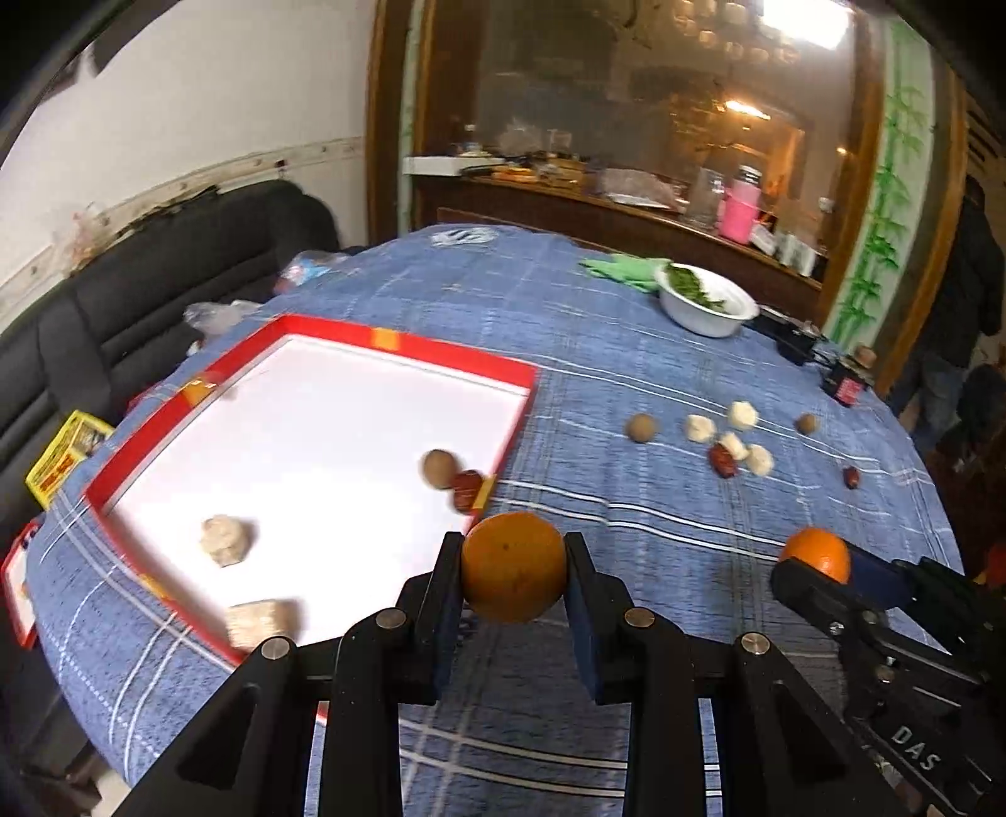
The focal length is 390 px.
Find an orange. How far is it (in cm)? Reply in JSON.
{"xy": [511, 554], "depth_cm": 10.4}
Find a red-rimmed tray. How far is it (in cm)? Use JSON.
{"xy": [319, 421], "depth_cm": 26.0}
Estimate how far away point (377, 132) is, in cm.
97.7
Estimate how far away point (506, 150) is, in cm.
98.6
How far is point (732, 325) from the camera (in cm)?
41.8
